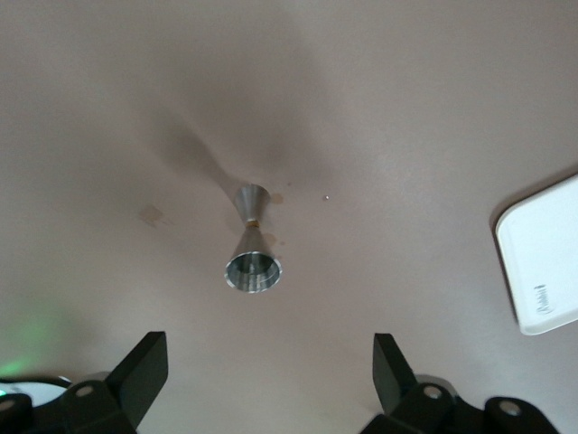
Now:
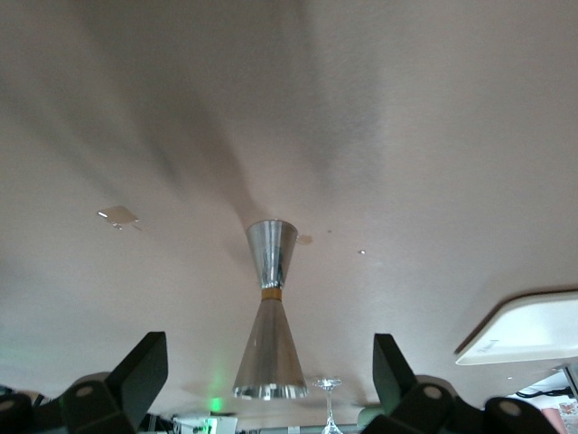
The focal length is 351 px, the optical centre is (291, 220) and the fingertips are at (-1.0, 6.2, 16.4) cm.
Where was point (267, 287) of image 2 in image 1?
[247, 224]
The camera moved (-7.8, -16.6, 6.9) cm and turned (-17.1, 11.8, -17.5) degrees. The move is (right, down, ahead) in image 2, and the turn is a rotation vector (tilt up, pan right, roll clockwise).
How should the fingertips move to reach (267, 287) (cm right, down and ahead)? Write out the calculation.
In image 1: (247, 224)
Lens distortion: small
Without the rotation = (247, 224) rotated by (17.1, -11.8, 17.5) degrees = (185, 88)
Parallax in y = 88 - 287 = -199 px
Pixels from centre = 88 - 220 = -132 px
Depth = (focal length · move down - pixels from centre · move ahead) / parallax = (351 · (-16.6) - (-132) · 6.9) / (-199) = (-5826.6 - (-910.8)) / (-199) = -4915.8 / (-199) = 24.7 cm
Right of the camera = (x - centre x) · depth / focal length = (267 - 291) · 24.7 / 351 = -1.7 cm
Down from the camera = (y - centre y) · depth / focal length = (287 - 220) · 24.7 / 351 = 4.7 cm
Offset = (right, down, depth) - fingertips = (-1.7, 4.7, 24.7) - (-1.0, 6.2, 16.4) = (-0.7, -1.5, 8.3) cm
Would closing now pinch that exact spot? no
